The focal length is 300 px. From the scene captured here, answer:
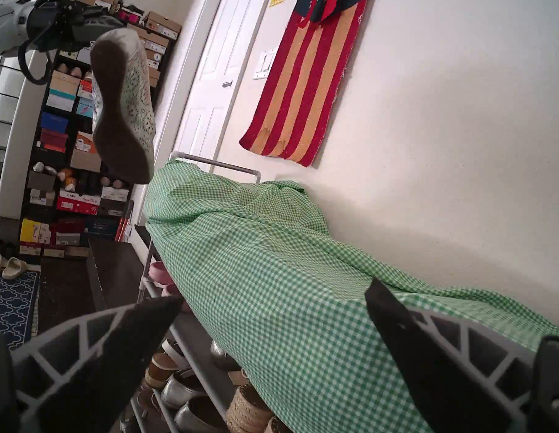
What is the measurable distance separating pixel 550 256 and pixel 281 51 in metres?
0.946

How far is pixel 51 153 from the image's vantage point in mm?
1819

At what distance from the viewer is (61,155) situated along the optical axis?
1858 mm

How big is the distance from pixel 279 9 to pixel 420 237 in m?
1.018

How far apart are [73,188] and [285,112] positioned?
5.878 feet

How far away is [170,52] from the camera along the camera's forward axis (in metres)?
2.068

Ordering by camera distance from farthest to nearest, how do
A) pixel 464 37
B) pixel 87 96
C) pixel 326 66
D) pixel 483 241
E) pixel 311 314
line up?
pixel 87 96, pixel 326 66, pixel 464 37, pixel 483 241, pixel 311 314

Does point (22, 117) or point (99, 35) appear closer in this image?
point (99, 35)

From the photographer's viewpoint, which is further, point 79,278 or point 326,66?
point 79,278

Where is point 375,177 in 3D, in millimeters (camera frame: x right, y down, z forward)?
(209, -87, 648)

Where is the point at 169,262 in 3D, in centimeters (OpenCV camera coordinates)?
(-17.8, 7.4, 47.5)

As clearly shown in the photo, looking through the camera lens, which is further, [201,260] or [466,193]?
[466,193]

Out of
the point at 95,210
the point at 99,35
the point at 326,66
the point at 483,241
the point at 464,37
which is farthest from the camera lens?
the point at 95,210

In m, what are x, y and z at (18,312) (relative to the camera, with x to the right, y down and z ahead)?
(-1.387, 0.511, 1.353)

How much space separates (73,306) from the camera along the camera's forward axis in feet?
4.512

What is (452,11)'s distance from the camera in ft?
1.834

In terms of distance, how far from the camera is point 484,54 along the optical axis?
19.71 inches

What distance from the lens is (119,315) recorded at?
0.081 m

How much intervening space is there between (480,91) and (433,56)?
138 mm

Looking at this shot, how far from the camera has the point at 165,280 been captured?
29.41 inches

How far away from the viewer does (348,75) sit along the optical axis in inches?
29.82

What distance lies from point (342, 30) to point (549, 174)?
2.099ft

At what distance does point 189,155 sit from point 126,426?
84.5cm
